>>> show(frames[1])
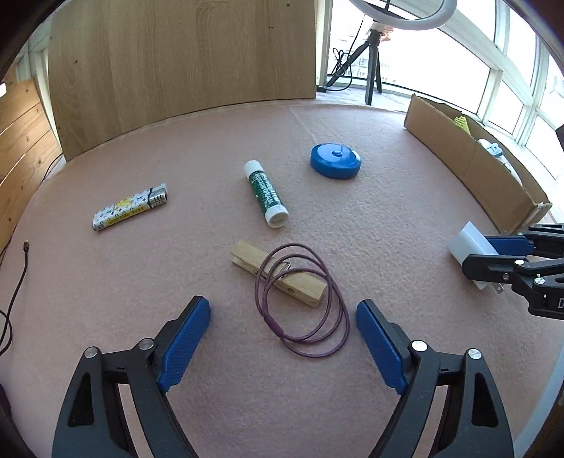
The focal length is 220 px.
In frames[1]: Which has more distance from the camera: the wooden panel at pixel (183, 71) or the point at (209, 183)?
wooden panel at pixel (183, 71)

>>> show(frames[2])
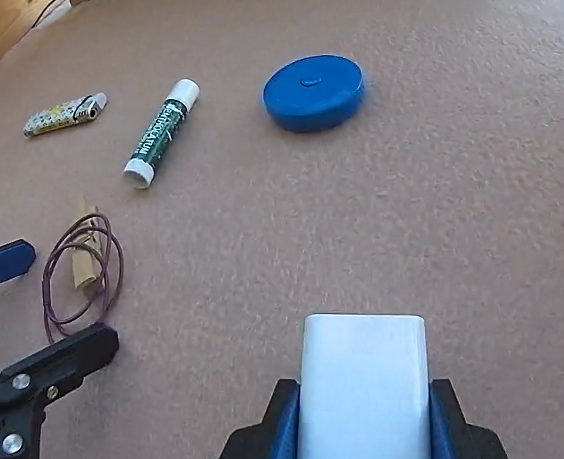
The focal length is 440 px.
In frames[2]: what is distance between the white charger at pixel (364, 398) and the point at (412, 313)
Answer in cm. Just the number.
4.7

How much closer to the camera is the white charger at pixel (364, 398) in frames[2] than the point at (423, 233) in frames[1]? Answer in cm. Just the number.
5.2

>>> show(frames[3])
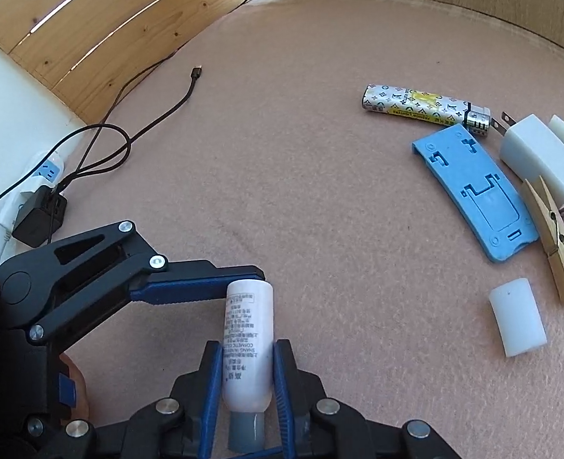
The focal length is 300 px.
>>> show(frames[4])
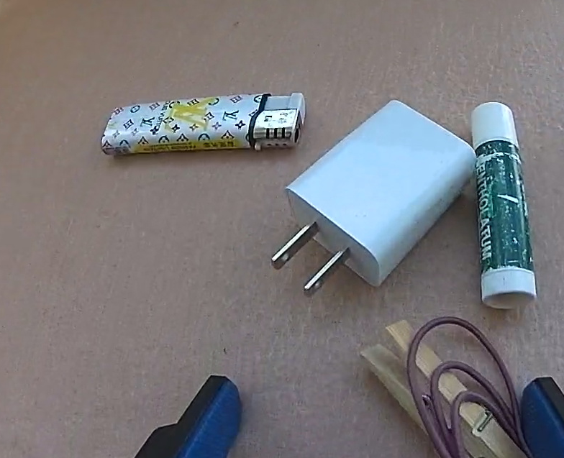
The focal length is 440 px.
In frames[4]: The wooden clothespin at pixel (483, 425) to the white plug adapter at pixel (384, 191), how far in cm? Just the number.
6.9

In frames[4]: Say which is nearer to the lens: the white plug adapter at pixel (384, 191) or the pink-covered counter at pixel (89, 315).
white plug adapter

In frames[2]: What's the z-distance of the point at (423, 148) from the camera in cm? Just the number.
17.9

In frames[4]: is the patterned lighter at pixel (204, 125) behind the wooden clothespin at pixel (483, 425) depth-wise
Yes.

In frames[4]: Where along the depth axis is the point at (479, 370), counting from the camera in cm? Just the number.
10.9

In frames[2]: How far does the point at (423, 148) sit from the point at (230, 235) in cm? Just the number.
9.0

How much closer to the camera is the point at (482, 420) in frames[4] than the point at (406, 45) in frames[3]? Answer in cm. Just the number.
10.7

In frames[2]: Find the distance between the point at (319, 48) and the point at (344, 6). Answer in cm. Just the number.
5.7

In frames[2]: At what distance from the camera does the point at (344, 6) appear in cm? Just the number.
27.4

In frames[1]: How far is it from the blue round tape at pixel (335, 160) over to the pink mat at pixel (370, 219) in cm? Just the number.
6.5

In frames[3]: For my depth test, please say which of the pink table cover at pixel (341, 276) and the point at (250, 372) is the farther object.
pink table cover at pixel (341, 276)

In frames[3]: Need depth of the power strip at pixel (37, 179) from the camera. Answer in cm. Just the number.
26.1

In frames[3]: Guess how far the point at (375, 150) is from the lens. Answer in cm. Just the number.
16.2

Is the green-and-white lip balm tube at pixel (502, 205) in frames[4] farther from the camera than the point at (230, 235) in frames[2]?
No.

